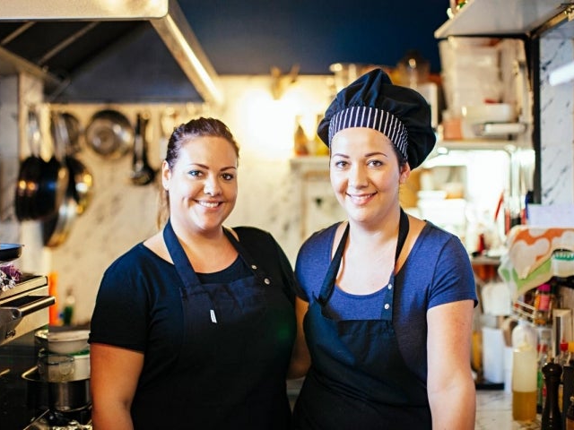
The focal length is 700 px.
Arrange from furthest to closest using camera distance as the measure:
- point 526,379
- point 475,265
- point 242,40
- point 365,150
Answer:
point 242,40
point 475,265
point 526,379
point 365,150

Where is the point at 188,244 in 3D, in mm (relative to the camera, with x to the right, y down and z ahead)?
(-273, 81, 1949)

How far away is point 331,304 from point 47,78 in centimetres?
274

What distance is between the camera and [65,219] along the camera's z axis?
4.06 metres

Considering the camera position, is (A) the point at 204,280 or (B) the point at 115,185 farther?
(B) the point at 115,185

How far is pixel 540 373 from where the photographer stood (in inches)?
92.4

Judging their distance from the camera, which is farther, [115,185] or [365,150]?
[115,185]

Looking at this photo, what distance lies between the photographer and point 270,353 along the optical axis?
188 cm

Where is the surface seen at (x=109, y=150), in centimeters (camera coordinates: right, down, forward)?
(-109, -40, 430)

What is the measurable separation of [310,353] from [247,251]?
1.17ft

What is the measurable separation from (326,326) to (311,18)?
2412 mm

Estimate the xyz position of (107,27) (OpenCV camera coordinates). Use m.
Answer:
(-0.94, -0.98, 3.64)

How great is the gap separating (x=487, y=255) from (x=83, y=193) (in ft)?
7.80

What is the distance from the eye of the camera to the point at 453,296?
5.37ft

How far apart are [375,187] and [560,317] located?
95cm

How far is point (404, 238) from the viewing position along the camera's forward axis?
179 centimetres

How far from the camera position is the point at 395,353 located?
1.70 m

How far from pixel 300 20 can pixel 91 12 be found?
6.78ft

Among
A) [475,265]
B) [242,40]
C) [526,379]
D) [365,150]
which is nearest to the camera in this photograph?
[365,150]

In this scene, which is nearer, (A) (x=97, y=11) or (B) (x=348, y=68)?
(A) (x=97, y=11)

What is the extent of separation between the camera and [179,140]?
76.6 inches

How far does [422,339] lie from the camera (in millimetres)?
1689

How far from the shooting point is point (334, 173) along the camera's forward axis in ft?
5.78
